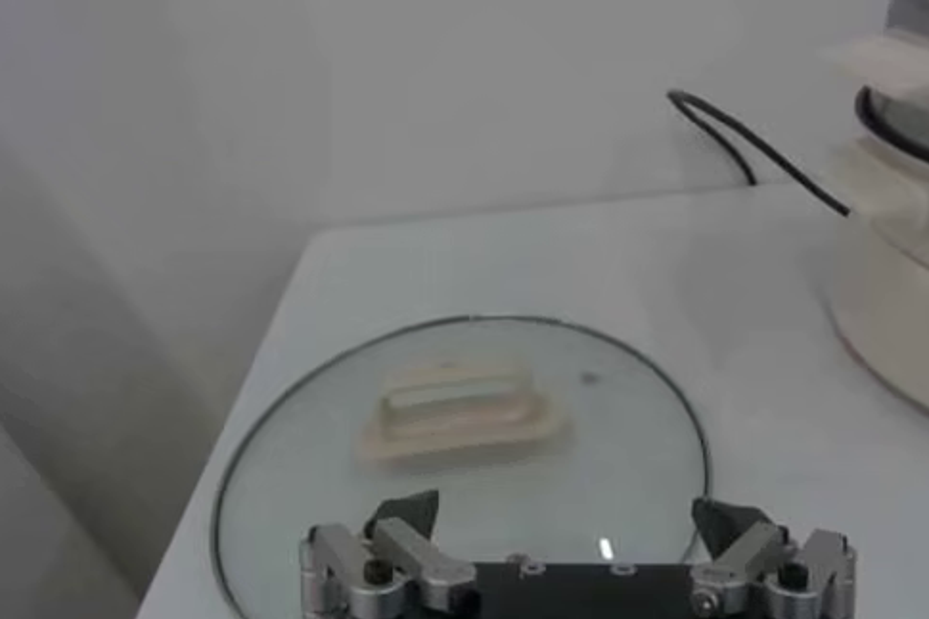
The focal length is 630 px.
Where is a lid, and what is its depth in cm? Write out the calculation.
Position in the image: (512, 412)
Endpoints: (213, 548), (685, 400)
Apparent span = √((685 − 213)² + (548 − 400)²) = 495 px
Physical span ≈ 28.0 cm
Distance = focal length × physical span / apparent span = 630 × 28.0 / 495 = 35.6 cm
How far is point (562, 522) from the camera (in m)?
0.329
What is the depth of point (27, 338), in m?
0.643
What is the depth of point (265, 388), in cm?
43.7
